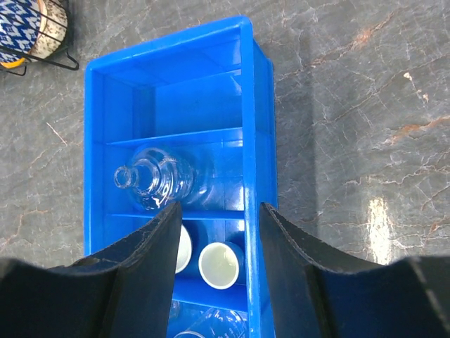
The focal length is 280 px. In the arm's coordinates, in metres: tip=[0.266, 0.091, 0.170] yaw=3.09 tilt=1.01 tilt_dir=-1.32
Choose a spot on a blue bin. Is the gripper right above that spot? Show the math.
Blue bin: pixel (191, 89)
Going straight down, the gripper lands at: (287, 198)
Error right in the picture ≈ -0.112 m
Error up in the picture ≈ 0.134 m
Picture right, in the arm's axes = (cos(yaw), sin(yaw)) = (cos(3.09), sin(3.09)) = (-0.999, 0.052)
Picture up, in the arm's axes = (-sin(yaw), cos(yaw)) = (-0.052, -0.999)
Move = error right × picture right + error up × picture up = -0.112 × (-0.999, 0.052) + 0.134 × (-0.052, -0.999) = (0.105, -0.140) m
New position = tip + move = (0.266, 0.091) + (0.105, -0.140) = (0.371, -0.049) m
Length of the move = √(0.105² + (-0.140)²) = 0.175 m
Lined up (within 0.02 m)? 0.175 ≥ 0.02, so no
